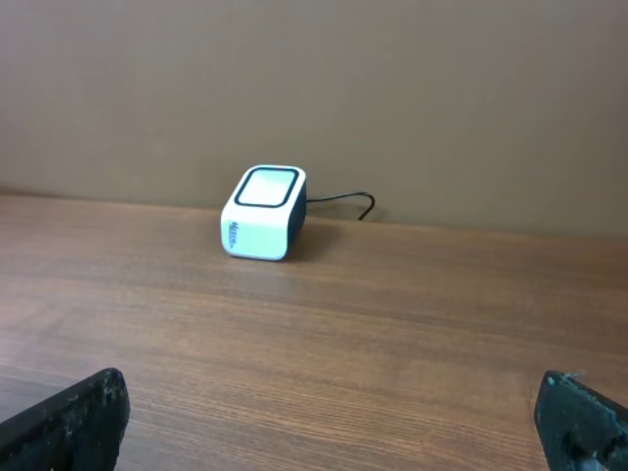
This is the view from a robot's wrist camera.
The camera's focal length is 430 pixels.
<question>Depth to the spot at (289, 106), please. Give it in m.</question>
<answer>0.604 metres</answer>
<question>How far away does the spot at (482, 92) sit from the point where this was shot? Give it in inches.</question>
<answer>20.7 inches</answer>
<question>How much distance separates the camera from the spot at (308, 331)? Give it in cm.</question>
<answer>40.4 centimetres</answer>
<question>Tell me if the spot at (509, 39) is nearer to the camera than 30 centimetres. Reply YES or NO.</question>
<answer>NO</answer>
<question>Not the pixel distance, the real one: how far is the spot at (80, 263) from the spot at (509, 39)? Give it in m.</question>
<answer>0.597 metres</answer>
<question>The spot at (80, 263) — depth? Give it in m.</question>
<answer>0.550 metres</answer>
